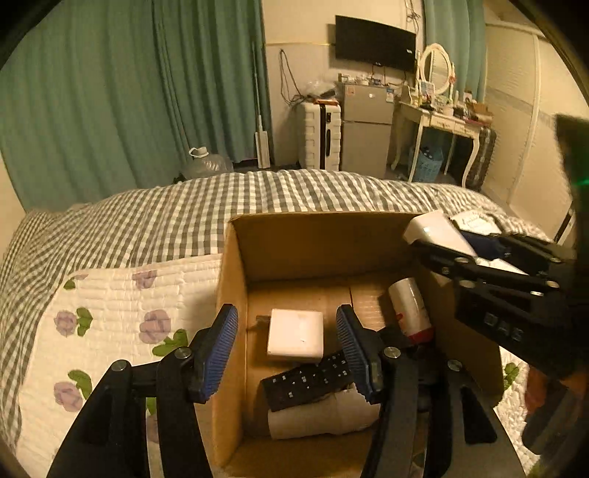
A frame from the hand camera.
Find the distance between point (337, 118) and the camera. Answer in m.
1.36

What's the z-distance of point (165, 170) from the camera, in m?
1.63

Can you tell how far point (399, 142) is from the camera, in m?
1.70

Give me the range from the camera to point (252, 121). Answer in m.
1.77

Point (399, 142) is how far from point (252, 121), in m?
1.34

